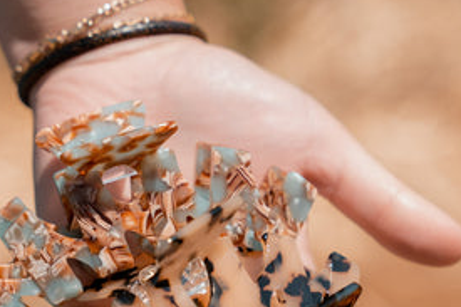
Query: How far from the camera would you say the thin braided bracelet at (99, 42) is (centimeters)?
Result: 43.6 centimeters
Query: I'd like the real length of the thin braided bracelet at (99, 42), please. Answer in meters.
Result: 0.059 meters
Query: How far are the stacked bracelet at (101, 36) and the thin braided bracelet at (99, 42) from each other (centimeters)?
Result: 0.2 centimeters
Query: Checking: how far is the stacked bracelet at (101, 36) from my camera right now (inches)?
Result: 17.1 inches
